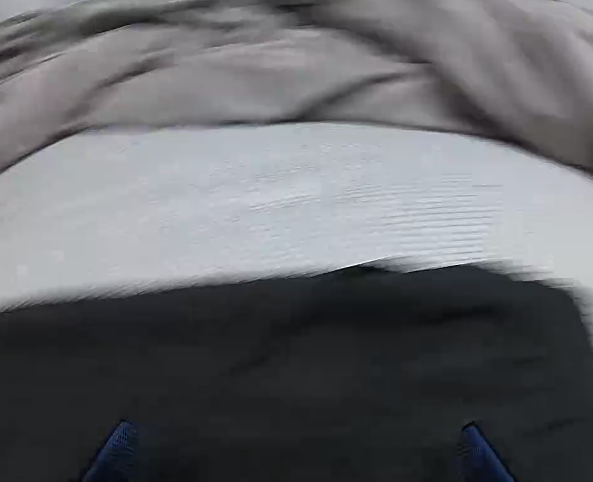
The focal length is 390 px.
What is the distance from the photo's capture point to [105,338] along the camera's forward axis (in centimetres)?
19.5

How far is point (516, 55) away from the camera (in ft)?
1.031

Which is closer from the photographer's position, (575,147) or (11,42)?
(575,147)

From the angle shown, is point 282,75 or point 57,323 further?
point 282,75

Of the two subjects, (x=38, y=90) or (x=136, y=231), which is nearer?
(x=136, y=231)

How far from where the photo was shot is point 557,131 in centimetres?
32.0

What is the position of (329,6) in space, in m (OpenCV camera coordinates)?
(0.040, -0.289, 0.411)

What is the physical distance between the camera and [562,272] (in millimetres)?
231

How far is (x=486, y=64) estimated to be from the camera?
33.4 cm

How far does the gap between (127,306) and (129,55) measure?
0.385 meters

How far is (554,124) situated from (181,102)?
1.342ft

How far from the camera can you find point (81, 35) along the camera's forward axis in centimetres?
46.4

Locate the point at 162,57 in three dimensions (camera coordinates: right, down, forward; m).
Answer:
(-0.168, -0.243, 0.443)

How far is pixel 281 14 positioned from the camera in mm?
429

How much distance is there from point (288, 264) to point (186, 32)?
37.7cm

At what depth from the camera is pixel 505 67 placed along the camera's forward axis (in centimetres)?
32.4

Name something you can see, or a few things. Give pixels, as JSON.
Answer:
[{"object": "pants", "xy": [281, 360]}]

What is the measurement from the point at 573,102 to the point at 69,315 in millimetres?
462
